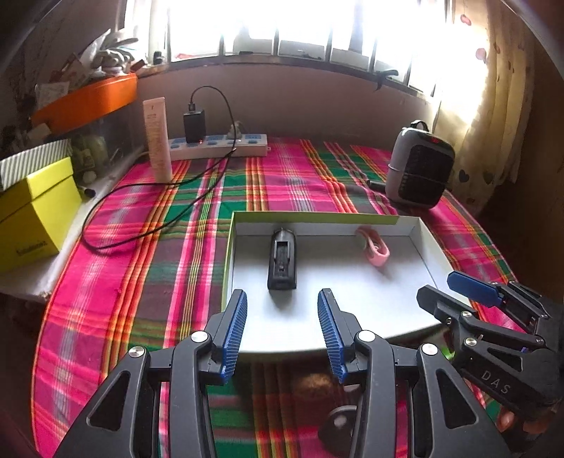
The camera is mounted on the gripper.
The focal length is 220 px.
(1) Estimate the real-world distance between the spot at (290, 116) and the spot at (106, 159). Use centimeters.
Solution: ~47.0 cm
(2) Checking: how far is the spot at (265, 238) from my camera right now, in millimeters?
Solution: Depth: 247 mm.
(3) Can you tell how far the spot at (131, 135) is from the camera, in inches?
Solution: 16.9 in.
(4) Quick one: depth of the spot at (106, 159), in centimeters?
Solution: Roughly 34.6 cm from the viewpoint.
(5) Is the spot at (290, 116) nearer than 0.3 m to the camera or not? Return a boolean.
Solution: False
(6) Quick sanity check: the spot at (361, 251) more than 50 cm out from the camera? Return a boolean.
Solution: False
